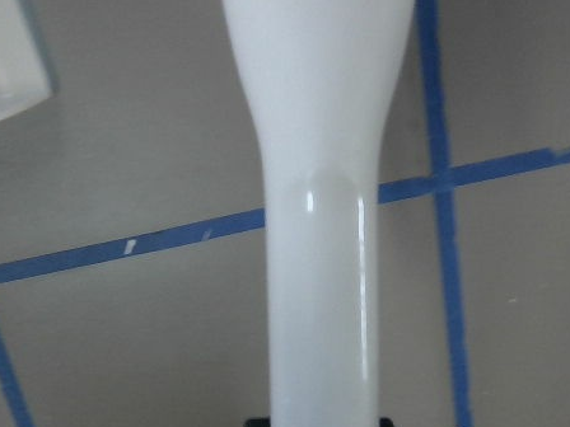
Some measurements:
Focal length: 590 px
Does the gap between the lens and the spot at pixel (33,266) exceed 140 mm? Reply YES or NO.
YES
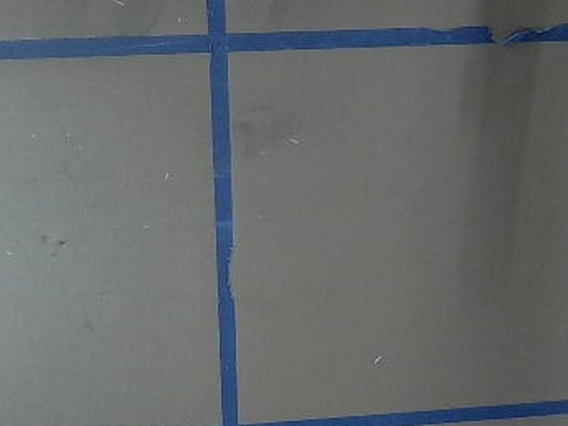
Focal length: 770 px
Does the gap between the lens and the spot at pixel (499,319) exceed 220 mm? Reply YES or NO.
YES
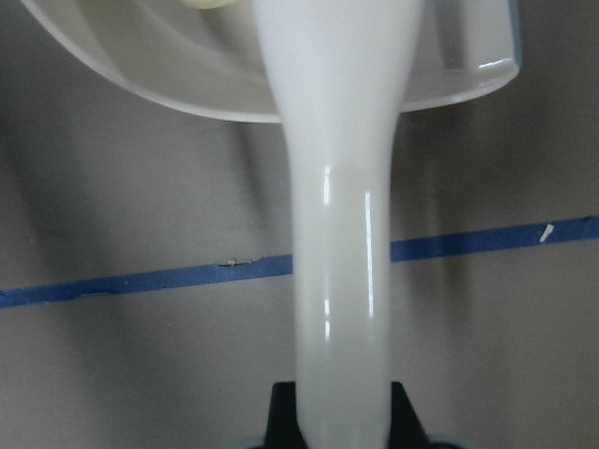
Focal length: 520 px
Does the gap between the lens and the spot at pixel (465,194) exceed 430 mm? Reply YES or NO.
NO
